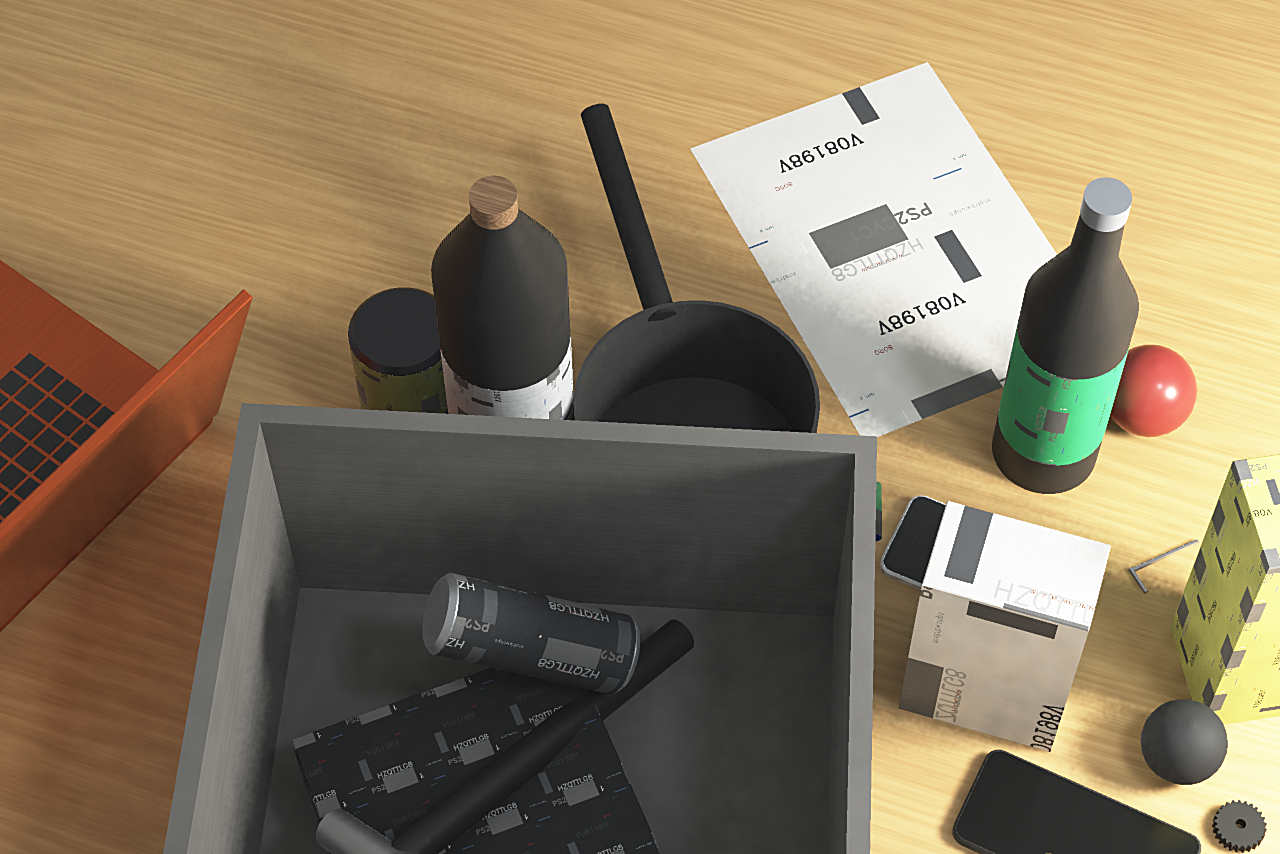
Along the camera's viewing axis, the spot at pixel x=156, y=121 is 7 ft out.
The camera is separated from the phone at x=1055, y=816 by 6 ft.
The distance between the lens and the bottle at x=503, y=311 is 5 ft.
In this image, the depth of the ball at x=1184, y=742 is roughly 5 ft.
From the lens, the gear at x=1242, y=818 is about 6 ft away.
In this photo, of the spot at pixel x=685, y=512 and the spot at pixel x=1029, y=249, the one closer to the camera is the spot at pixel x=685, y=512.
